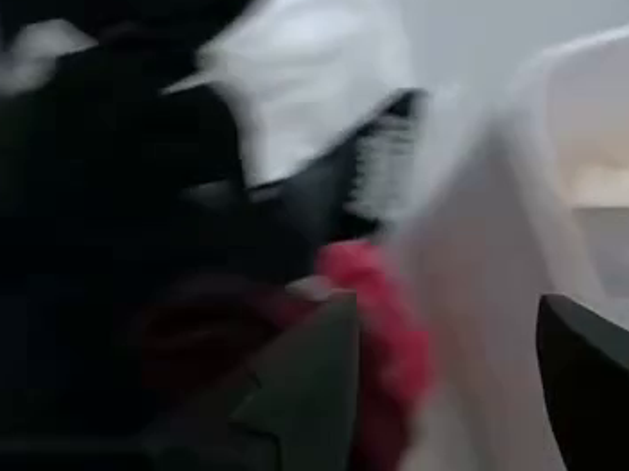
What is the distance between point (323, 436) and point (153, 332), measured point to point? (Unit: centimetres) Don't use digits.
twenty-two centimetres

Next, the distance between point (282, 92) and point (205, 187). (Unit: centimetres) Don't use digits.
eight centimetres

In this picture, how far from the camera is point (144, 52)? (Unit: centimetres) Don't use digits.
thirty-five centimetres

Point (282, 92) is how far from the camera? (Unit: centimetres) Don't use digits.
thirty-six centimetres

Depth of point (323, 436) from the viewer? (Unit: centimetres) Don't use digits.
seven centimetres

